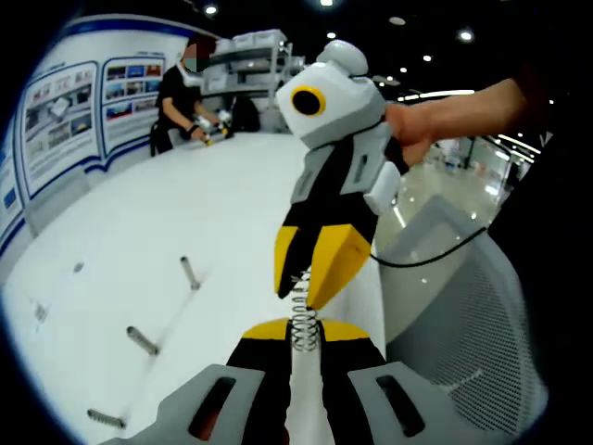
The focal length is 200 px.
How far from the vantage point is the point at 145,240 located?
32.1 cm

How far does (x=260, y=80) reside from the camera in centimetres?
328.6

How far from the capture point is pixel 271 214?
1.443 ft

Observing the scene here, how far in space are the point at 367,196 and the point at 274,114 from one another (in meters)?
2.426

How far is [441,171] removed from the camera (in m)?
3.840

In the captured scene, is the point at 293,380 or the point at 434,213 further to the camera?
the point at 434,213

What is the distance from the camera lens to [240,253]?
0.326 metres

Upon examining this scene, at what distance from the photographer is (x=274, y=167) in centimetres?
73.2

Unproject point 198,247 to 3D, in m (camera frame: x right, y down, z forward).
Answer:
(-0.185, 0.038, 0.325)

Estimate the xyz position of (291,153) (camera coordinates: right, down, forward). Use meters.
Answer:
(-0.042, -0.371, 0.943)

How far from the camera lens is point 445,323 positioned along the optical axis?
0.182 m

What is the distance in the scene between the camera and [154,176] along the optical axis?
0.627 m

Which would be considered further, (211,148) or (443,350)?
(211,148)

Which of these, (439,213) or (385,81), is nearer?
(439,213)

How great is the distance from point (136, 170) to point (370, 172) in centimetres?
110.4

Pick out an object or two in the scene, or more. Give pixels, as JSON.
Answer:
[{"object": "spring", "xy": [303, 311]}]

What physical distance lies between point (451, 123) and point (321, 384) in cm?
31.9

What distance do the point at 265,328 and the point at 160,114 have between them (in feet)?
4.997
